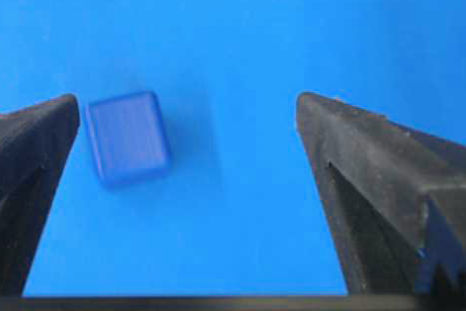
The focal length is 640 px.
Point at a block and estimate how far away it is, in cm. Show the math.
Location: (129, 138)
Opposite edges: (118, 97), (137, 183)
Size in pixels = sqrt((137 - 118)^2 + (183 - 97)^2) = 88 px
Physical size ≈ 4.6 cm
Distance from the camera = focal length * physical size / size in pixels = 640 * 4.6 / 88 = 33.5 cm
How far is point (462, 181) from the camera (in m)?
0.091
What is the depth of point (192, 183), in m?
0.361
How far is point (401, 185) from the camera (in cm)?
9.7
